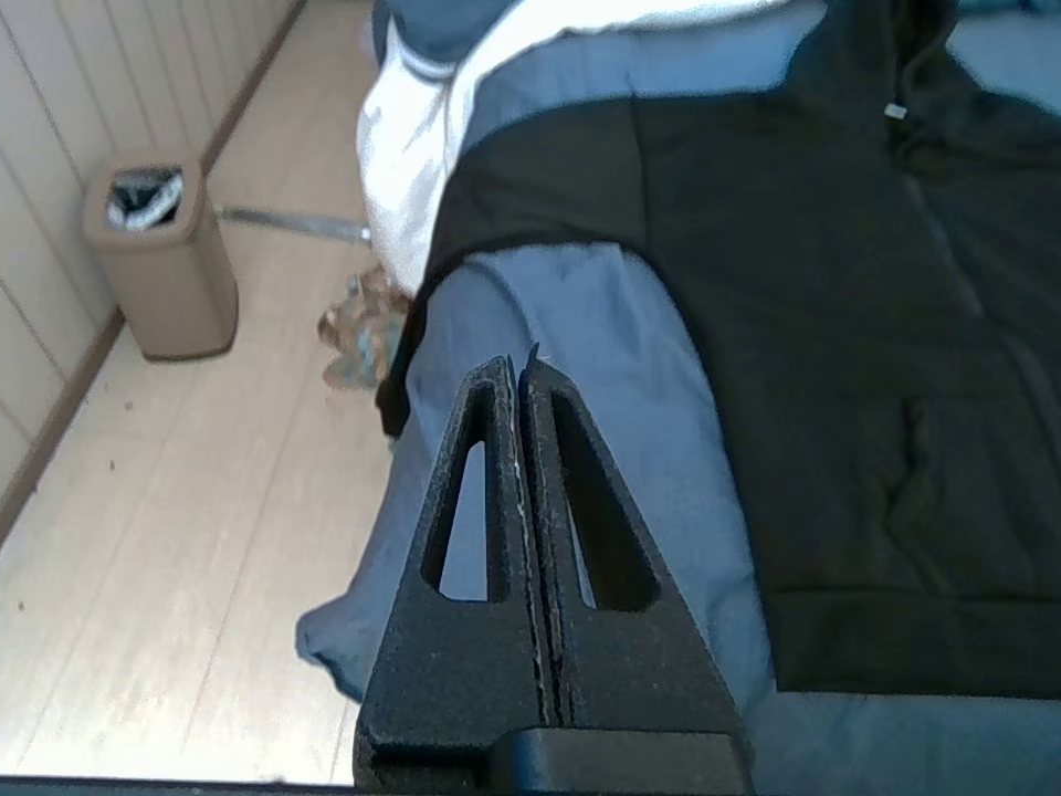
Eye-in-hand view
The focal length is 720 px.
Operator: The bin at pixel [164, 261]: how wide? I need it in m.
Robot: The bin at pixel [164, 261]: about 0.194 m.
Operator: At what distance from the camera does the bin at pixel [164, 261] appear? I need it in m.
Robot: It's roughly 1.179 m from the lens.
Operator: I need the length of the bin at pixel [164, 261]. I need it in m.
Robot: About 0.372 m, I think.
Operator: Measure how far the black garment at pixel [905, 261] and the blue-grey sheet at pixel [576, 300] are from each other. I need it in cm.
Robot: Estimated: 30.5 cm.
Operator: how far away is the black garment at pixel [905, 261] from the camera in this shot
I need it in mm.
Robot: The black garment at pixel [905, 261] sits about 637 mm away.
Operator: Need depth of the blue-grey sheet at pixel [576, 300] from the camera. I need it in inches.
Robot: Roughly 24.0 in.
